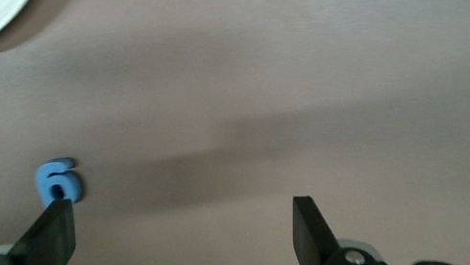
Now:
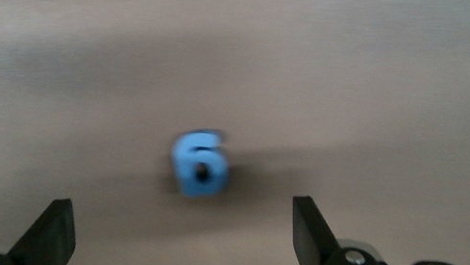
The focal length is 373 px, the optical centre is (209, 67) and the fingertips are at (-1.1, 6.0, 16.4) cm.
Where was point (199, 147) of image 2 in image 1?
[53, 173]
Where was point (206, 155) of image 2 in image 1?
[58, 178]
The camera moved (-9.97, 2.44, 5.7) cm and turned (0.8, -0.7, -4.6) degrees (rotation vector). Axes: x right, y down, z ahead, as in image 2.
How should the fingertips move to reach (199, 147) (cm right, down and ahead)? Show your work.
In image 1: (53, 173)
Lens distortion: small
Corrected for the turn = (53, 173) rotated by (-0.8, 0.7, 4.6) degrees = (50, 165)
Disparity in x = 50 - 199 = -149 px
Pixels from centre = 50 - 209 = -159 px
Depth = (focal length × move right - pixels from centre × move ahead) / disparity = (373 × (-9.97) - (-159) × 5.7) / (-149) = (-3718.81 - (-906.3)) / (-149) = -2812.51 / (-149) = 18.9 cm
Right of the camera = (x - centre x) × depth / focal length = (199 - 209) × 18.9 / 373 = -0.5 cm
Down from the camera = (y - centre y) × depth / focal length = (147 - 67) × 18.9 / 373 = 4.1 cm
Offset = (right, down, depth) - fingertips = (-0.5, 4.1, 18.9) - (-1.1, 6.0, 16.4) = (0.6, -1.9, 2.5) cm
Is that point where the fingertips would close? no
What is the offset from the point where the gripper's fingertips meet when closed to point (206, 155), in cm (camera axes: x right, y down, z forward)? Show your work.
In image 1: (58, 178)
Lens distortion: small
Corrected for the turn = (58, 178) rotated by (-0.8, 0.7, 4.6) degrees = (54, 171)
Disparity in x = 54 - 206 = -152 px
Pixels from centre = 54 - 209 = -155 px
Depth = (focal length × move right - pixels from centre × move ahead) / disparity = (373 × (-9.97) - (-155) × 5.7) / (-152) = (-3718.81 - (-883.5)) / (-152) = -2835.31 / (-152) = 18.7 cm
Right of the camera = (x - centre x) × depth / focal length = (206 - 209) × 18.7 / 373 = -0.2 cm
Down from the camera = (y - centre y) × depth / focal length = (155 - 67) × 18.7 / 373 = 4.4 cm
Offset = (right, down, depth) - fingertips = (-0.2, 4.4, 18.7) - (-1.1, 6.0, 16.4) = (0.9, -1.6, 2.3) cm
Is that point where the fingertips would close? no
